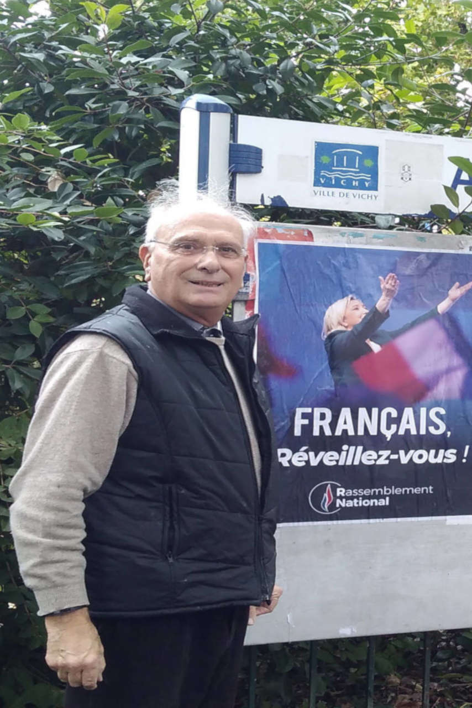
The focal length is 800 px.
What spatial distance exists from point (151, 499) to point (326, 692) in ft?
6.84

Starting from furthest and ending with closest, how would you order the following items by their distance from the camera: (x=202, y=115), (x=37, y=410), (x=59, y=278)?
(x=59, y=278), (x=202, y=115), (x=37, y=410)

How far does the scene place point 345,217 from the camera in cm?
334

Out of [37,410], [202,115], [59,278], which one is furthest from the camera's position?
[59,278]

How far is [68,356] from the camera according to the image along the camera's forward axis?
5.83 feet

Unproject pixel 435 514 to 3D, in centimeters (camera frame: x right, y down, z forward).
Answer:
(67, 54, 270)

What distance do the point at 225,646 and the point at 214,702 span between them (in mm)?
188

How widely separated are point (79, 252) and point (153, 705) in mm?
1702

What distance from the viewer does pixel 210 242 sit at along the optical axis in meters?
2.03

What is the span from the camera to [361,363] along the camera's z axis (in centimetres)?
261

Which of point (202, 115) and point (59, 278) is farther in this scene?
point (59, 278)

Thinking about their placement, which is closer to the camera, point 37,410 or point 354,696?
point 37,410

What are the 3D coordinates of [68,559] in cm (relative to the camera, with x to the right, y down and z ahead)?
(-35, 43, 168)

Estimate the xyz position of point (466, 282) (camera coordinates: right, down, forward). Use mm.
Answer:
(791, -244, 2754)

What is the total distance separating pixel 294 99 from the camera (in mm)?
3467

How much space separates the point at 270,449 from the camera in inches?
81.0

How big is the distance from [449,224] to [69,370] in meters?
1.62

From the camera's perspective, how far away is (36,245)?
300cm

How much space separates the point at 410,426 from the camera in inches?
105

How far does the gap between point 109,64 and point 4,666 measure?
2288 millimetres

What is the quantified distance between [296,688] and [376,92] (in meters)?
2.88

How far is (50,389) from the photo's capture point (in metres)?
1.77

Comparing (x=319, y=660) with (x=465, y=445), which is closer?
(x=465, y=445)
